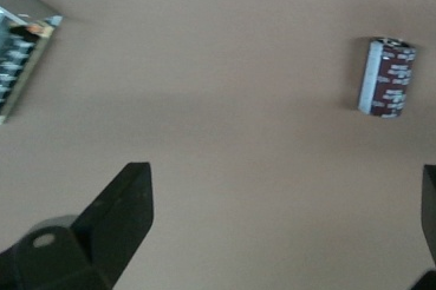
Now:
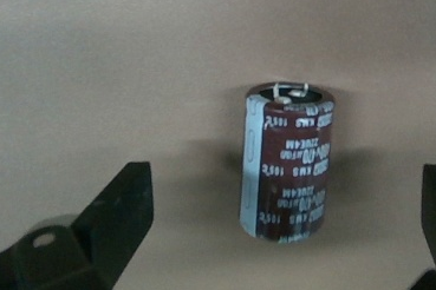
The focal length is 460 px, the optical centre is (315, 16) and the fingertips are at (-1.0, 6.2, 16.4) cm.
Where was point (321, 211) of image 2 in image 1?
[404, 105]
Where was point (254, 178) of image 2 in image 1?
[372, 82]
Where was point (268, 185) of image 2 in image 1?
[380, 87]
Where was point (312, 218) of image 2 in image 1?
[399, 107]
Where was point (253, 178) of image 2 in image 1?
[372, 82]
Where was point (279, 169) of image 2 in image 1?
[387, 79]
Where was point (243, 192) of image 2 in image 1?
[363, 91]
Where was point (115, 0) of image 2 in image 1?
out of view
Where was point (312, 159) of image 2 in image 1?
[403, 76]
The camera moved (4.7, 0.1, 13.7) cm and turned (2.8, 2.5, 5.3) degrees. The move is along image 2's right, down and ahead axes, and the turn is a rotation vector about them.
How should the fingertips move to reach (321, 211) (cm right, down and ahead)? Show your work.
In image 1: (404, 105)
Lens distortion: small
Corrected for the turn = (404, 105) rotated by (-2.8, -2.5, -5.3) degrees = (393, 120)
Parallax in y = 120 - 211 = -91 px
Pixels from centre = 120 - 16 = 104 px
Depth = (focal length * move down - pixels from centre * move ahead) / parallax = (460 * 0.1 - 104 * 13.7) / (-91) = (46 - 1424.8) / (-91) = -1378.8 / (-91) = 15.2 cm
Right of the camera = (x - centre x) * depth / focal length = (321 - 315) * 15.2 / 460 = 0.2 cm
Down from the camera = (y - centre y) * depth / focal length = (211 - 16) * 15.2 / 460 = 6.4 cm
Offset = (right, down, depth) - fingertips = (0.2, 6.4, 15.2) - (-1.0, 6.2, 16.4) = (1.2, 0.2, -1.2) cm
Between the fingers? yes
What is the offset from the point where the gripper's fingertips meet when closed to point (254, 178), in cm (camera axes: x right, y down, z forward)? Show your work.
In image 1: (372, 82)
Lens distortion: small
Corrected for the turn = (372, 82) rotated by (-2.8, -2.5, -5.3) degrees = (359, 100)
Parallax in x = 359 - 254 = 105 px
Pixels from centre = 359 - 315 = 44 px
Depth = (focal length * move right - pixels from centre * move ahead) / parallax = (460 * 4.7 - 44 * 13.7) / 105 = (2162 - 602.8) / 105 = 1559.2 / 105 = 14.8 cm
Right of the camera = (x - centre x) * depth / focal length = (254 - 315) * 14.8 / 460 = -2.0 cm
Down from the camera = (y - centre y) * depth / focal length = (178 - 16) * 14.8 / 460 = 5.2 cm
Offset = (right, down, depth) - fingertips = (-2.0, 5.2, 14.8) - (-1.0, 6.2, 16.4) = (-1.0, -1.0, -1.6) cm
Between the fingers? maybe
